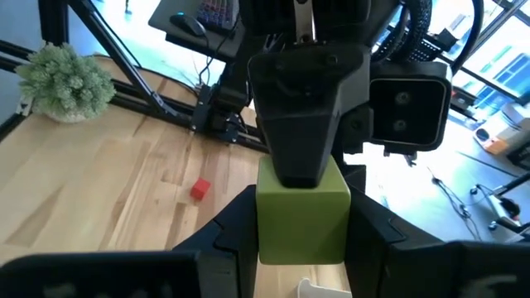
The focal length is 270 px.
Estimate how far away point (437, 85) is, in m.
0.164
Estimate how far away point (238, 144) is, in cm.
74.7
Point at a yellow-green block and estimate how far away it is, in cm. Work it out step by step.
Location: (302, 213)
Endpoints: (257, 210), (349, 210)
Size in pixels = 349 - 257 = 92 px
Physical size: about 2.9 cm
Depth = focal length * physical size / size in pixels = 270 * 2.9 / 92 = 8.5 cm
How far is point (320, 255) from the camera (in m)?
0.089
